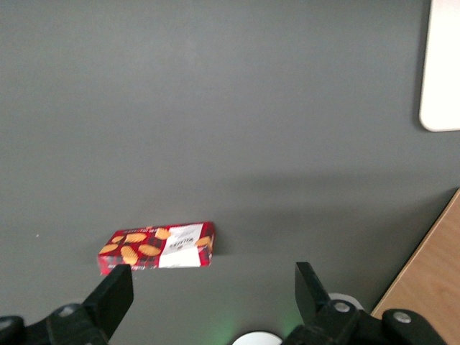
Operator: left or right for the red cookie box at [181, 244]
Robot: left
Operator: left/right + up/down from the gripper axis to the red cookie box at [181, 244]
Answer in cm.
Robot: 8.3 centimeters left, 13.9 centimeters down
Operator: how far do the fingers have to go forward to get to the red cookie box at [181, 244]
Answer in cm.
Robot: about 35.3 centimeters
